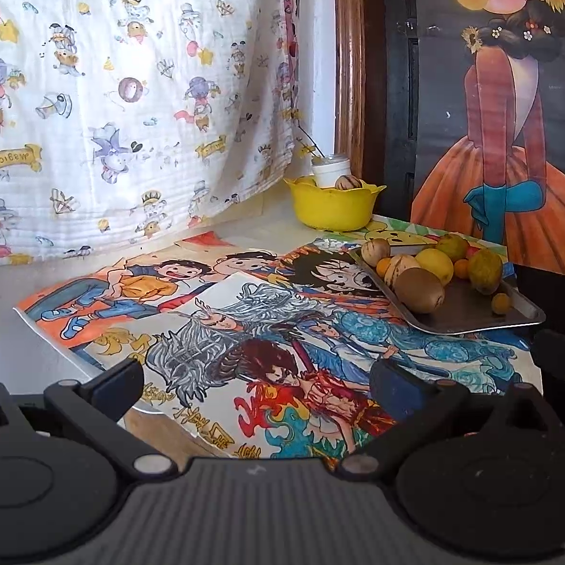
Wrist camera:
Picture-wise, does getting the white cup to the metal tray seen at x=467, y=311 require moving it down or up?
Down

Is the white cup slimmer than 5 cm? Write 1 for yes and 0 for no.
0

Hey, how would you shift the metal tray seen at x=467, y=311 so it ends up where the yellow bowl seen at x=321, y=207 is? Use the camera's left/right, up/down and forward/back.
Left 13.0 cm; up 17.5 cm; forward 30.2 cm

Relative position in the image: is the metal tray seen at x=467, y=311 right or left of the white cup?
Right

